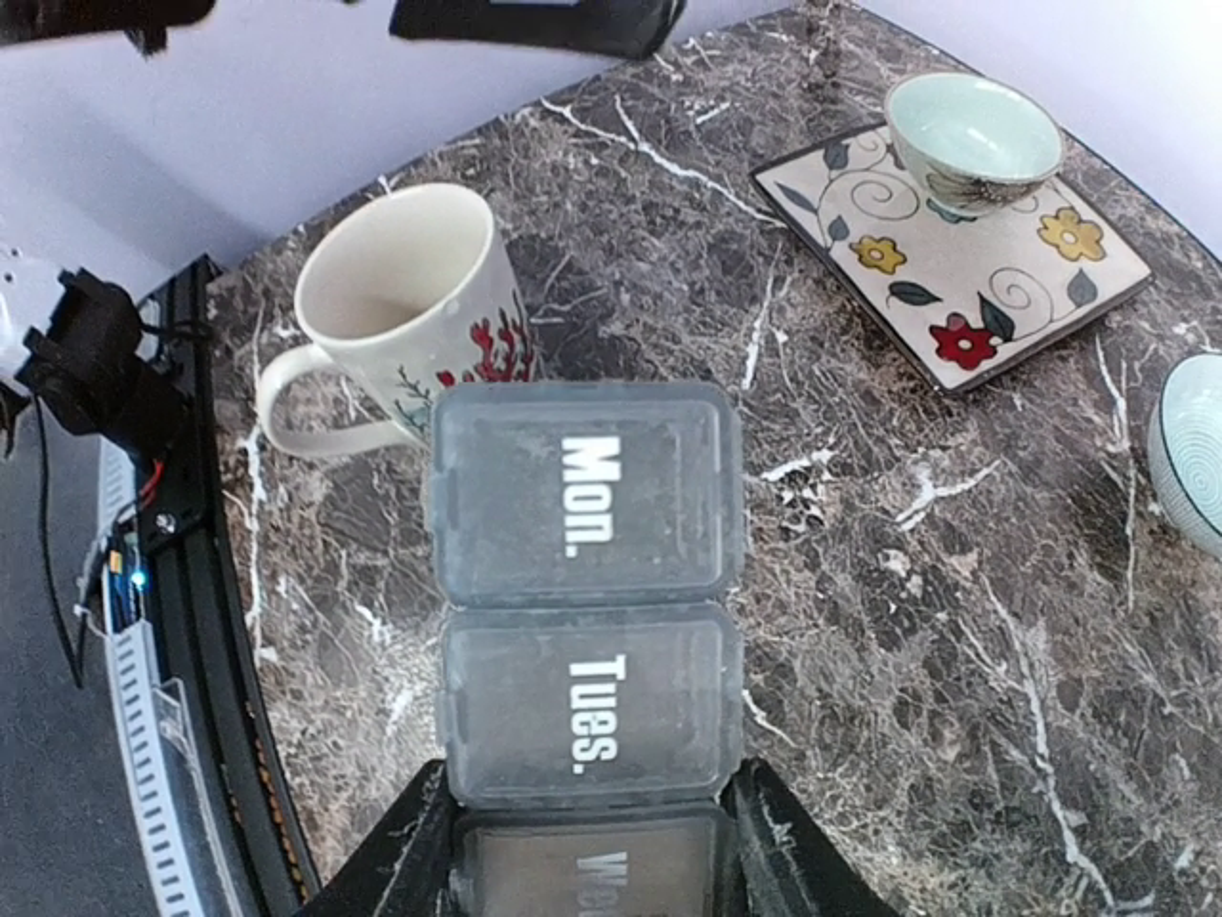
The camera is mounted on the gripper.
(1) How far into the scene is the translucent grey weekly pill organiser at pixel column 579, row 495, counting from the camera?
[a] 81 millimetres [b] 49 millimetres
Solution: a
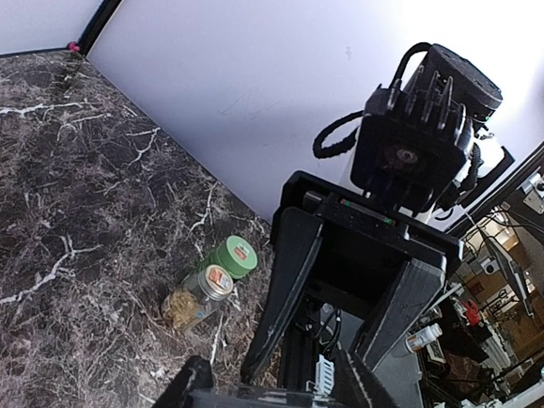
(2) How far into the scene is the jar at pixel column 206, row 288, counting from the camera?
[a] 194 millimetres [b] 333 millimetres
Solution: b
